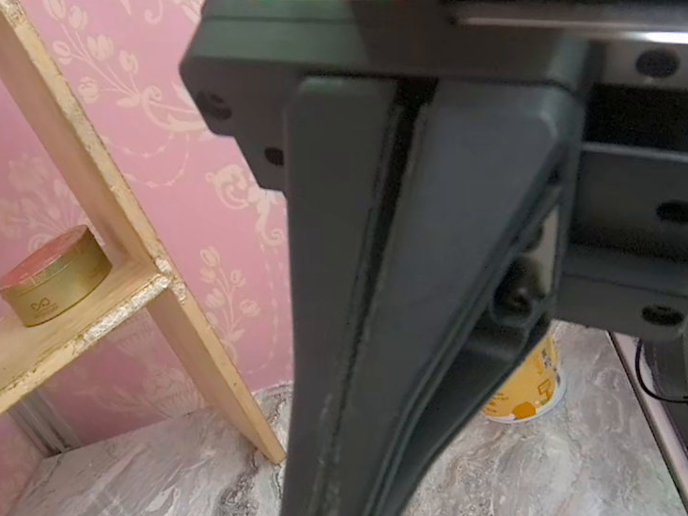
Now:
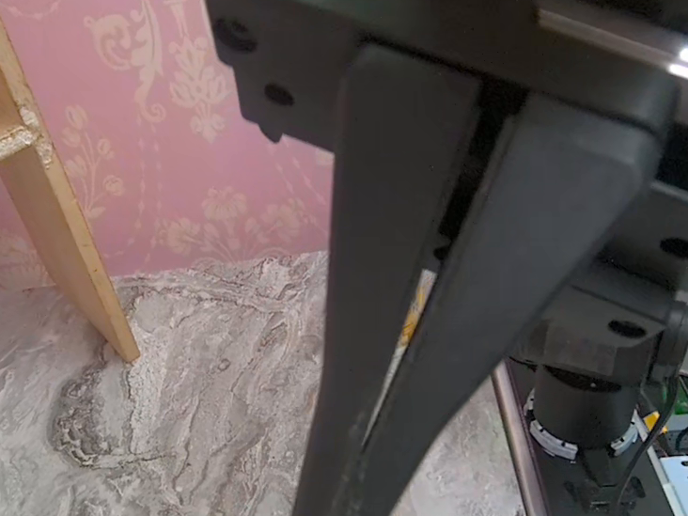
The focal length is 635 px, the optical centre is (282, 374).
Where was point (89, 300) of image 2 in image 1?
[235, 413]
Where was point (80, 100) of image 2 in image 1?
[211, 241]
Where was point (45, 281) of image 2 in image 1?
[203, 405]
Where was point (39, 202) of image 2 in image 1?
[183, 335]
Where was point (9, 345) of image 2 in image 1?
[175, 466]
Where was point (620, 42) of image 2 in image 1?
moved
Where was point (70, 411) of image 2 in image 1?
out of view
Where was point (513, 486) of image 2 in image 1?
out of view
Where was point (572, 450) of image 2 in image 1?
out of view
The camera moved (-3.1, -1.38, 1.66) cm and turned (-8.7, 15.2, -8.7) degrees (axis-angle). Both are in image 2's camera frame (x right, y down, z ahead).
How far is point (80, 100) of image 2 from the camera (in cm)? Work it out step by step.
In image 1: (211, 241)
Lens distortion: small, but non-square pixels can throw off triangulation
Depth ≈ 63.7 cm
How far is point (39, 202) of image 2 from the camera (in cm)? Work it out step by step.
In image 1: (183, 335)
Lens distortion: small, but non-square pixels can throw off triangulation
Depth ≈ 53.9 cm
